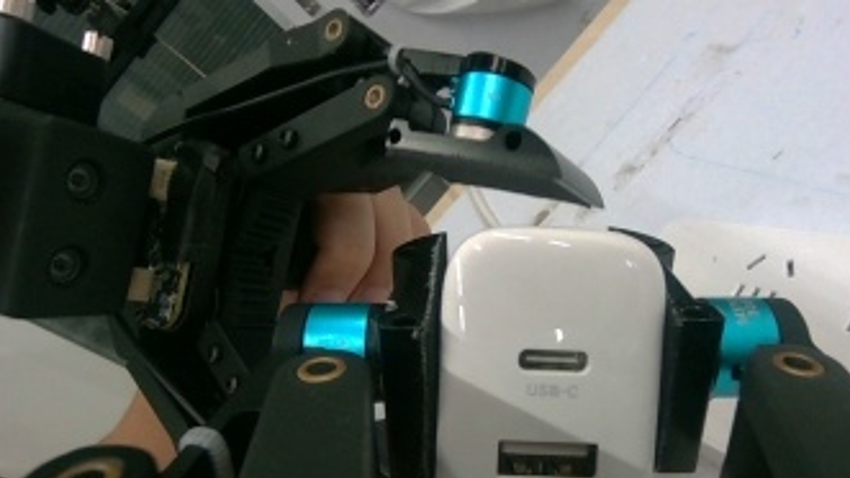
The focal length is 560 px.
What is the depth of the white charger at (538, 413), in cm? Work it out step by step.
True span ≈ 3.4 cm
Opposite edges: (441, 409), (656, 418)
Apparent span = √((656 - 441)² + (418 - 409)²) = 215 px
Distance = focal length · true span / apparent span = 560 · 3.4 / 215 = 8.9 cm
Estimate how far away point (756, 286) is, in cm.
20.2
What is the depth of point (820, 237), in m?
0.194
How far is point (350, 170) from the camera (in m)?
0.127
